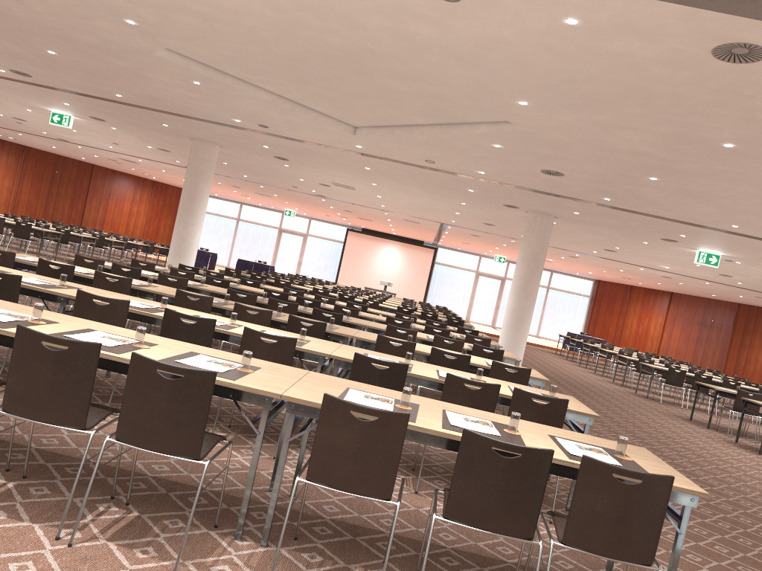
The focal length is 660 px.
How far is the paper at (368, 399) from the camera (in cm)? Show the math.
Edges: (345, 394), (394, 405)
Physical size ≈ 29.4 cm
Size in pixels = √((394 - 345)² + (405 - 394)²) = 50 px
Distance = focal length × physical size / size in pixels = 660 × 29.4 / 50 = 388.1 cm
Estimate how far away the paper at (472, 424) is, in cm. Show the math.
Edges: (446, 417), (497, 430)
Physical size ≈ 30.6 cm
Size in pixels = √((497 - 446)² + (430 - 417)²) = 53 px
Distance = focal length × physical size / size in pixels = 660 × 30.6 / 53 = 381.1 cm
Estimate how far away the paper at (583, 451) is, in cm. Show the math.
Edges: (554, 438), (621, 465)
Physical size ≈ 41.4 cm
Size in pixels = √((621 - 554)² + (465 - 438)²) = 72 px
Distance = focal length × physical size / size in pixels = 660 × 41.4 / 72 = 379.5 cm
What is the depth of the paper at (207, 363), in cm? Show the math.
Edges: (175, 360), (240, 364)
Physical size ≈ 38.7 cm
Size in pixels = √((240 - 175)² + (364 - 360)²) = 65 px
Distance = focal length × physical size / size in pixels = 660 × 38.7 / 65 = 393.0 cm
